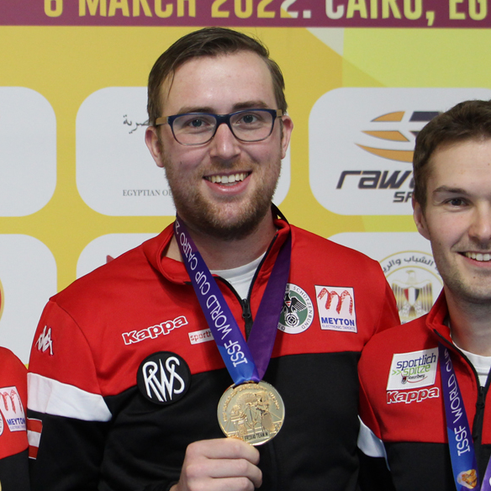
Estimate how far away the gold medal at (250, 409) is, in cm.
158.2
